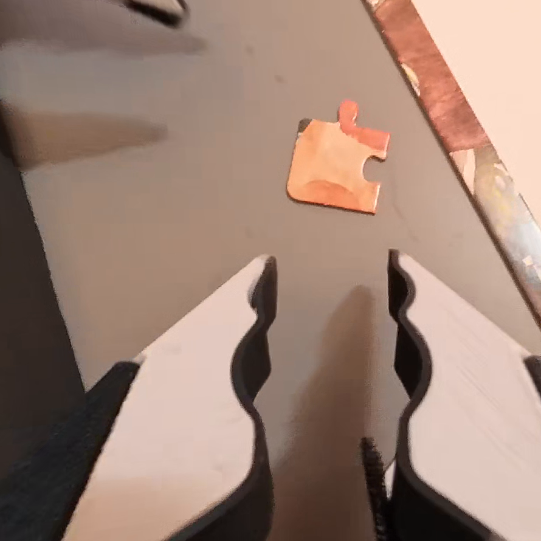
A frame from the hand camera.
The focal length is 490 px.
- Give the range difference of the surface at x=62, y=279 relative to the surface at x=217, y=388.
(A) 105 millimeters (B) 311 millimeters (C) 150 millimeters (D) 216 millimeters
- (A) 105 millimeters
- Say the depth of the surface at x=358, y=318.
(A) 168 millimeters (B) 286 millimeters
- (A) 168 millimeters
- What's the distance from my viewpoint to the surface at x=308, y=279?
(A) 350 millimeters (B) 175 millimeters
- (B) 175 millimeters
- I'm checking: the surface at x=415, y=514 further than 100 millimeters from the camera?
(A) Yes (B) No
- (B) No
